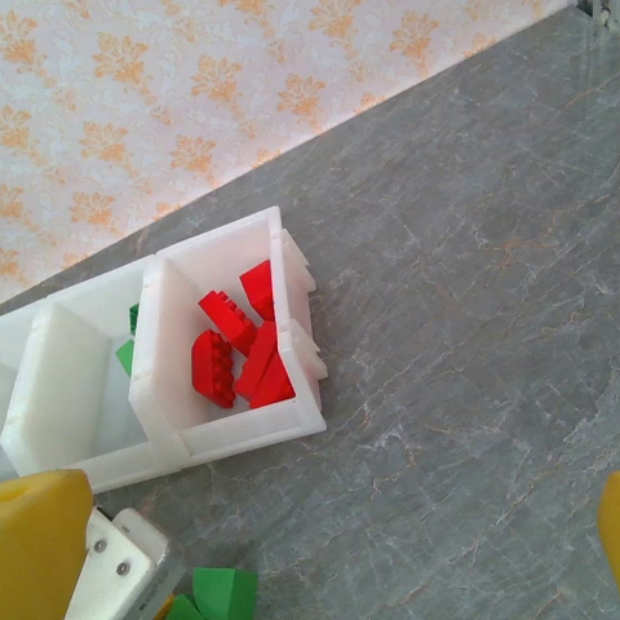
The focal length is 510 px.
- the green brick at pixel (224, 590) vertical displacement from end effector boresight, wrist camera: 229 mm down
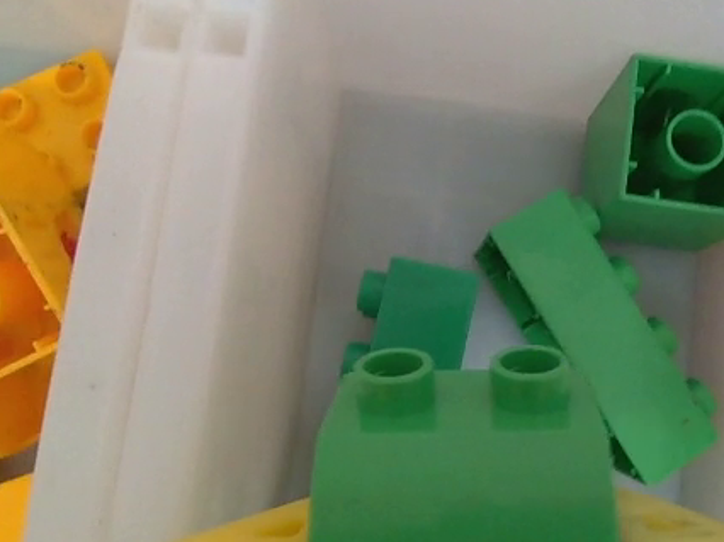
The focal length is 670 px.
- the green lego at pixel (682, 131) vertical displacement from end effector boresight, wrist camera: 38 mm up
